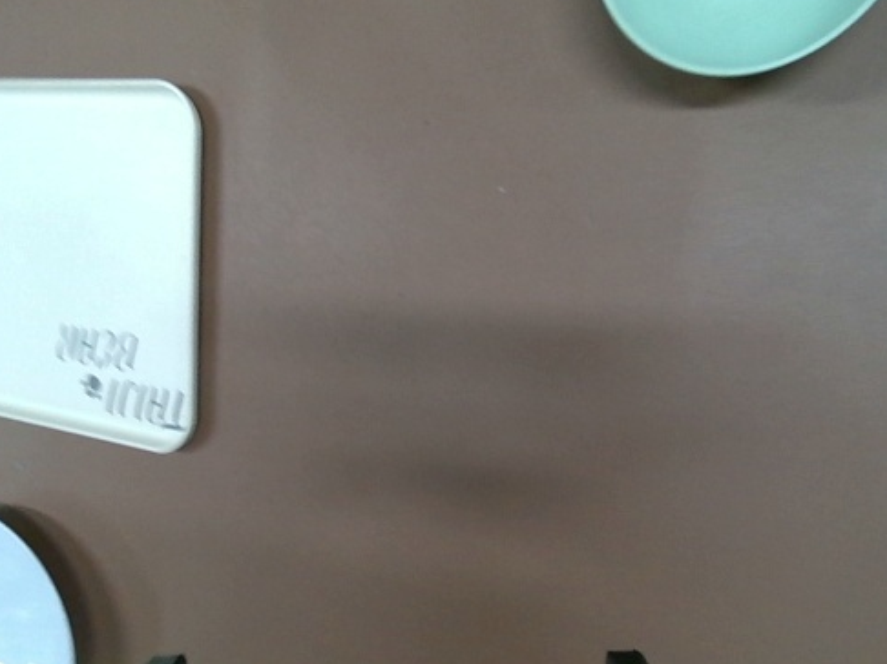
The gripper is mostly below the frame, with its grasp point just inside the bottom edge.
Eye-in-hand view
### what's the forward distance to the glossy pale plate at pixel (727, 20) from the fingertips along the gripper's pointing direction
0.214 metres

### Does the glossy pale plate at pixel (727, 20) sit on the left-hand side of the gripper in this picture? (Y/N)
N

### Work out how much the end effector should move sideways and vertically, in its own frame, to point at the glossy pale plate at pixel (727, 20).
0.154 metres right / 0.230 metres up

